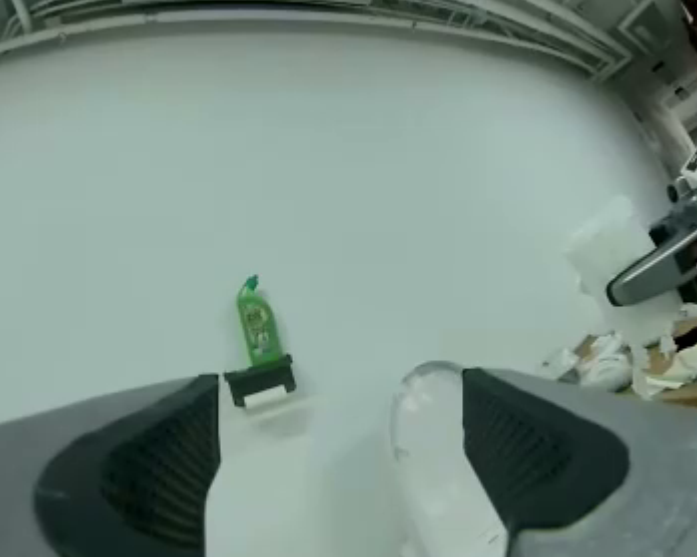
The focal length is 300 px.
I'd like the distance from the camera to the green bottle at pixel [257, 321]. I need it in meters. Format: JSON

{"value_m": 0.788}

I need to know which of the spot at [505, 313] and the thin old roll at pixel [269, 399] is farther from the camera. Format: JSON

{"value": "spot at [505, 313]"}

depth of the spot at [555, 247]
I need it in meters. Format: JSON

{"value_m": 1.289}

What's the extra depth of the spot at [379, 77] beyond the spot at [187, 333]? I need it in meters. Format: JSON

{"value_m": 0.444}

